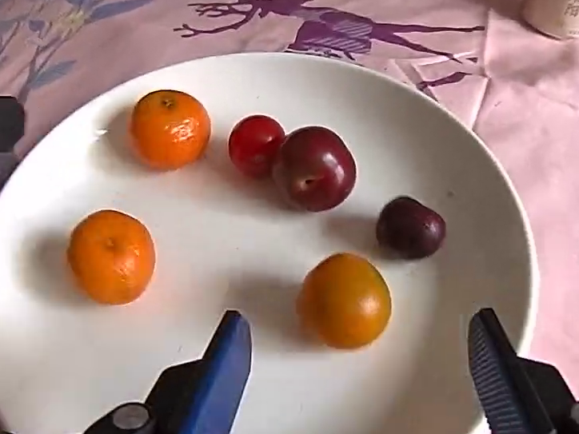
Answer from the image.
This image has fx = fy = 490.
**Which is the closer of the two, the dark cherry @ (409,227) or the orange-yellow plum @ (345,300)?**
orange-yellow plum

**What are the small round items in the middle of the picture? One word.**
Fruit

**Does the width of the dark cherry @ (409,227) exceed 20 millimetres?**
yes

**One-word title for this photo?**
Fruits

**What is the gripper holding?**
Nothing, it's empty

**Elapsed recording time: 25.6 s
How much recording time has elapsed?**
The elapsed recording time is 25.6 s.

